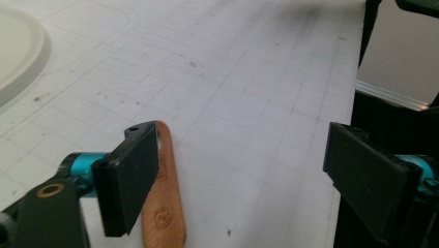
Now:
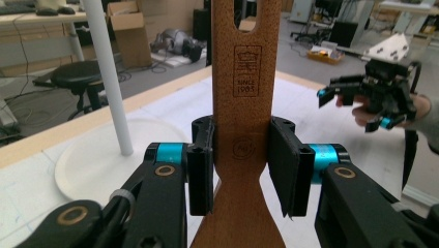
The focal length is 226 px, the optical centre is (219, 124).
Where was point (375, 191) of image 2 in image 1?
on the gripper
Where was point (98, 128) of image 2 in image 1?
out of view
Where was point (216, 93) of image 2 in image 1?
moved
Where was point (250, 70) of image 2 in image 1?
moved
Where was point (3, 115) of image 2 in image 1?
out of view
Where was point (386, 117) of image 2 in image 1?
out of view
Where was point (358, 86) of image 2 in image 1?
out of view
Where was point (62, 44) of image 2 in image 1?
out of view
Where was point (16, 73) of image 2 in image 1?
out of view
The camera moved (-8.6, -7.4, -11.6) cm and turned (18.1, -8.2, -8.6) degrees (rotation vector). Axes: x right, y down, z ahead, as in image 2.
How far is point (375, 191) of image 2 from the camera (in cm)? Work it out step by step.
Same point in image 1: it moves with the camera, so can't triangulate
Depth by eye: about 6.1 cm
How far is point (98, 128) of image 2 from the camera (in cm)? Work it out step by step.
Same point in image 1: out of view, so can't triangulate
Depth by eye: about 42.4 cm
